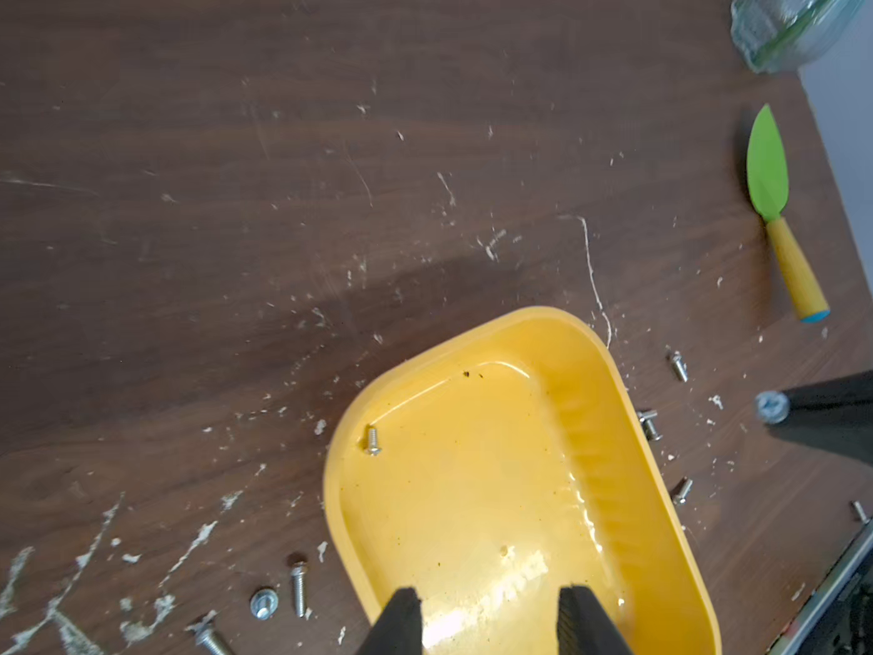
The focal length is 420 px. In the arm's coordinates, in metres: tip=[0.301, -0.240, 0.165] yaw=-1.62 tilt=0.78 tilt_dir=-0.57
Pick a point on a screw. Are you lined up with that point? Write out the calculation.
Screw: at (207, 637)
Going straight down, the gripper lands at: (361, 521)
Gap right in the picture ≈ -0.066 m
Gap up in the picture ≈ -0.042 m
Picture right, in the arm's axes = (cos(yaw), sin(yaw)) = (cos(-1.62), sin(-1.62)) = (-0.049, -0.999)
Picture up, in the arm's axes = (-sin(yaw), cos(yaw)) = (0.999, -0.049)
Move = gap right × picture right + gap up × picture up = -0.066 × (-0.049, -0.999) + (-0.042) × (0.999, -0.049) = (-0.039, 0.068) m
New position = tip + move = (0.301, -0.240) + (-0.039, 0.068) = (0.262, -0.172) m
Distance to move = √((-0.039)² + 0.068²) = 0.078 m
Lined up (within 0.02 m)? 0.078 ≥ 0.02, so no
